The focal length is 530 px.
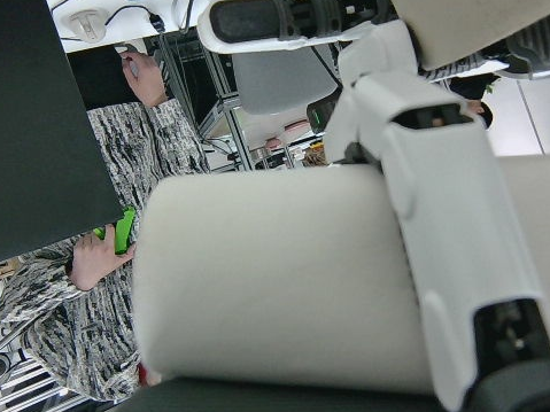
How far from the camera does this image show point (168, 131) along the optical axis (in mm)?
1297

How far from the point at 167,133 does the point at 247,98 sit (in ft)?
2.392

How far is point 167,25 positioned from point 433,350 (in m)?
1.187

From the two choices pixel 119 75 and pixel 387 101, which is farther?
pixel 119 75

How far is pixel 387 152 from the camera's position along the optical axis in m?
0.101

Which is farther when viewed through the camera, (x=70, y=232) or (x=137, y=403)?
(x=70, y=232)

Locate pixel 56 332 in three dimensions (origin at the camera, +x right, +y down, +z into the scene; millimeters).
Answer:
(-515, 298, 1286)

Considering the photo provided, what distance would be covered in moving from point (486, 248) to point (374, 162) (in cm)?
3.5

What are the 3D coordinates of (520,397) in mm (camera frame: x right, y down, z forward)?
(36, 28, 78)

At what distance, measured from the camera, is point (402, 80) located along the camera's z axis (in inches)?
4.52

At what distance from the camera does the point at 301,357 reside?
0.103 m

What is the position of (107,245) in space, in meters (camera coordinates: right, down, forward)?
(-0.369, 0.086, 1.194)

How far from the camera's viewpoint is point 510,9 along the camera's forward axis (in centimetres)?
18.8

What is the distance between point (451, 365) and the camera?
0.085 m

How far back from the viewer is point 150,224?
120mm

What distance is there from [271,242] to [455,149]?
40 millimetres

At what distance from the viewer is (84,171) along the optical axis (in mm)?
627

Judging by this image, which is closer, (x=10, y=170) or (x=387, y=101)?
(x=387, y=101)

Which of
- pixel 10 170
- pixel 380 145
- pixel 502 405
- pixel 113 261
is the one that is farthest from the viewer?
pixel 113 261

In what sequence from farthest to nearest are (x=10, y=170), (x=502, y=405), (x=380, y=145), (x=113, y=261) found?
(x=113, y=261) > (x=10, y=170) > (x=380, y=145) > (x=502, y=405)

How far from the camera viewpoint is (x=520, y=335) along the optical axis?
0.083 m

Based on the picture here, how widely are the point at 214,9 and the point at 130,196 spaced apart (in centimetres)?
106.3
